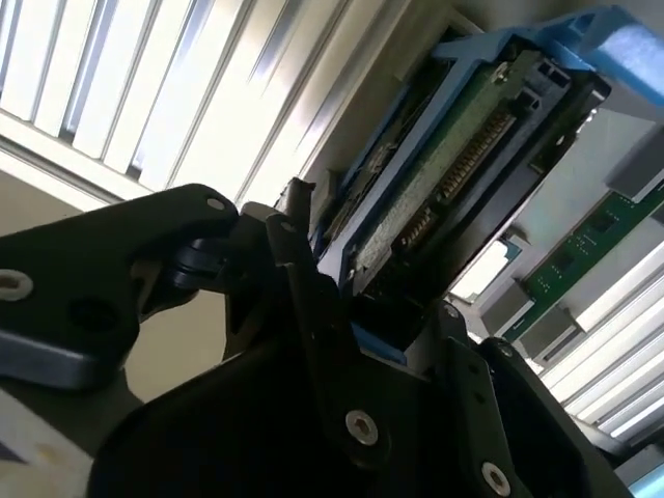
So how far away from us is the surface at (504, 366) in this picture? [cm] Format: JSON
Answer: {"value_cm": 10.9}
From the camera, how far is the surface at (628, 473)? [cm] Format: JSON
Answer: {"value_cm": 31.9}
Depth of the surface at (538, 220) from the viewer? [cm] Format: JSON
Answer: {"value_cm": 23.8}
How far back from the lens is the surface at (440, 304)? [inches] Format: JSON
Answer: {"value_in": 4.8}
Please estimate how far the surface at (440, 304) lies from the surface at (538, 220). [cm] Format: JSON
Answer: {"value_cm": 15.0}
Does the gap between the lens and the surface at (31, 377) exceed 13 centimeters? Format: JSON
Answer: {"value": false}
